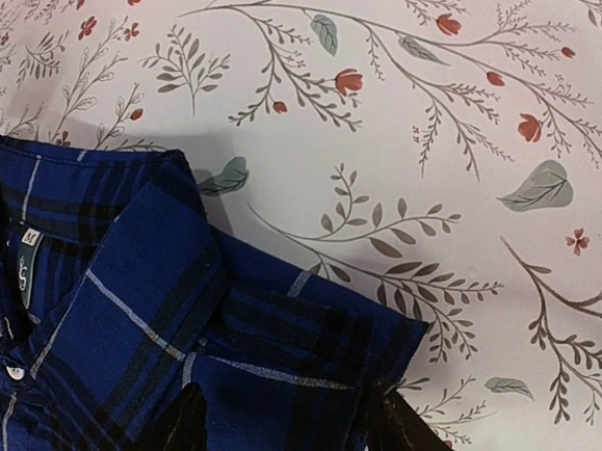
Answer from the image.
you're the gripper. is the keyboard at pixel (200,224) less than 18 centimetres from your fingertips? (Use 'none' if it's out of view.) none
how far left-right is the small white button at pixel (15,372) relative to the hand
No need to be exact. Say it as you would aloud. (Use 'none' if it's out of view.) Thirteen centimetres left.
